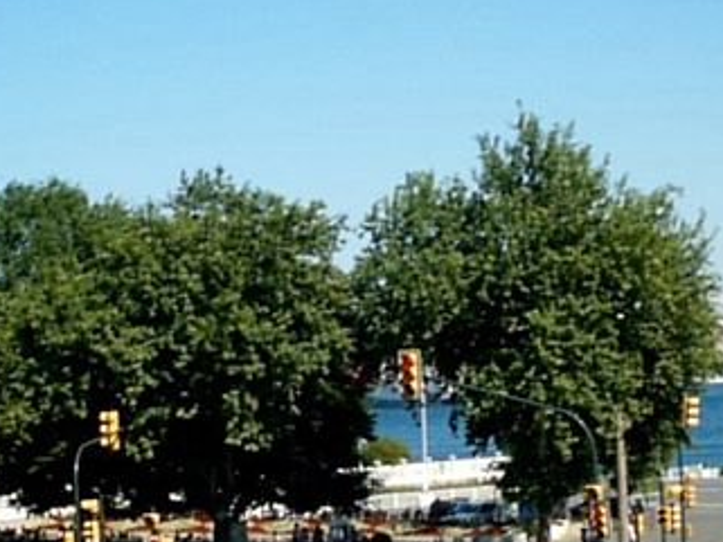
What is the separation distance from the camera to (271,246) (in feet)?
202

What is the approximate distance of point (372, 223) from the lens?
65199 millimetres

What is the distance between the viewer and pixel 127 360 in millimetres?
59142

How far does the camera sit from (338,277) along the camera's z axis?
63310 mm

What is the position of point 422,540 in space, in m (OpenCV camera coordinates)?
(2.53, 11.24, 76.04)

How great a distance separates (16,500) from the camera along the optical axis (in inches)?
2706

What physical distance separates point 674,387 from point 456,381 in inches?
283

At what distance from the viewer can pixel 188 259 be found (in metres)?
60.7

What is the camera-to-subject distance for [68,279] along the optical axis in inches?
2498

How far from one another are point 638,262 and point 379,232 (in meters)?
9.93

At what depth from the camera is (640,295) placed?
194 ft

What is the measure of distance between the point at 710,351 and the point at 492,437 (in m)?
7.65

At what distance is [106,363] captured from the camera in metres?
59.7

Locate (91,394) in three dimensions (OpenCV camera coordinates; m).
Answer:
(-8.99, 4.13, 61.14)

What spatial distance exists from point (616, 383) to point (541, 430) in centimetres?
277

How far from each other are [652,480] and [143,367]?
20.1 metres

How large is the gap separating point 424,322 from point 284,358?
5.48m

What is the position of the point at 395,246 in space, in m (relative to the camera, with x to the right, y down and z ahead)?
(1.17, -0.85, 64.02)
